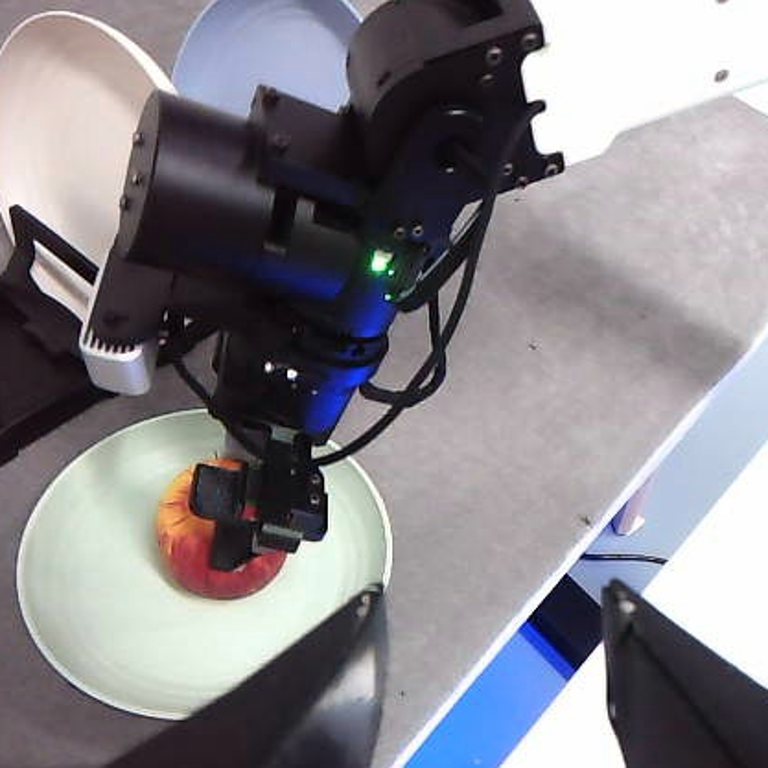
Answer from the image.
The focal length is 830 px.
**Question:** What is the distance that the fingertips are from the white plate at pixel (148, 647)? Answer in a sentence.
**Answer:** The distance from the fingertips to the white plate at pixel (148, 647) is 39.6 cm.

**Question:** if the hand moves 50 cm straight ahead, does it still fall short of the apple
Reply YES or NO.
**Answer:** NO

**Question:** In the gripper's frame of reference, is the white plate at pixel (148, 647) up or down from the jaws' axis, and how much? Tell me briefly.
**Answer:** Go 19.6 cm down.

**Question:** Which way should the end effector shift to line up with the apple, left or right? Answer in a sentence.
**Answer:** With respect to the fingers, the apple is located on the left.

